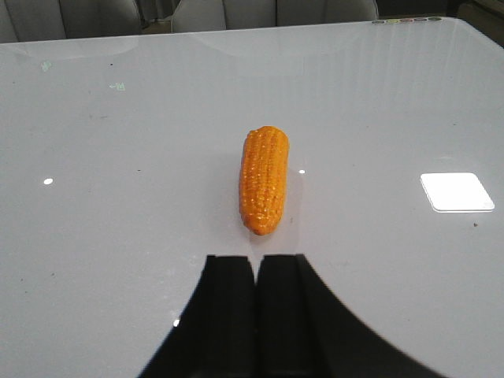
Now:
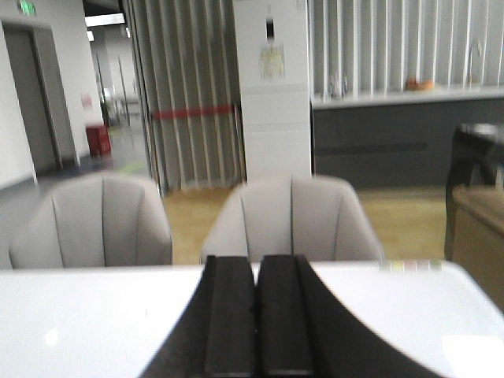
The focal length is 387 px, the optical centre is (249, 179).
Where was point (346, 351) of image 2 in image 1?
on the gripper
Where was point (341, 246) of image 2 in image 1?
[331, 13]
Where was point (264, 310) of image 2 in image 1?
on the gripper
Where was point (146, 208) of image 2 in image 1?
out of view
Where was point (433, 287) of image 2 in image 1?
[430, 31]
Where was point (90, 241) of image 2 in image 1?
[51, 28]
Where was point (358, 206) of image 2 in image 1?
out of view
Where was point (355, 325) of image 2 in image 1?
on the gripper
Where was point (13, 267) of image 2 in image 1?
out of view
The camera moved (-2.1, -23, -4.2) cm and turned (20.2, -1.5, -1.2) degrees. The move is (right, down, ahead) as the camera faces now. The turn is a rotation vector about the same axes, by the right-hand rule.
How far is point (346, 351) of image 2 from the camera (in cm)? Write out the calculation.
Match in image 1: it moves with the camera, so can't triangulate
Depth ≈ 6.9 cm
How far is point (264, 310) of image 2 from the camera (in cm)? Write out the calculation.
Match in image 1: it moves with the camera, so can't triangulate
Depth ≈ 8.8 cm
